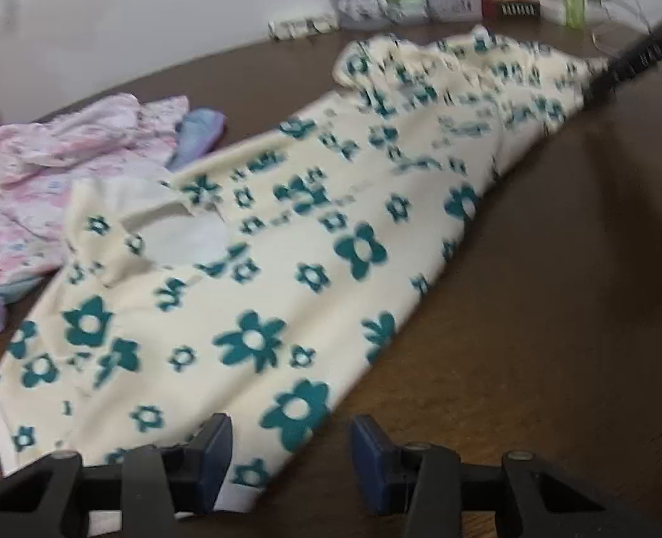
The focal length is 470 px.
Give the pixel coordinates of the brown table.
<577, 313>
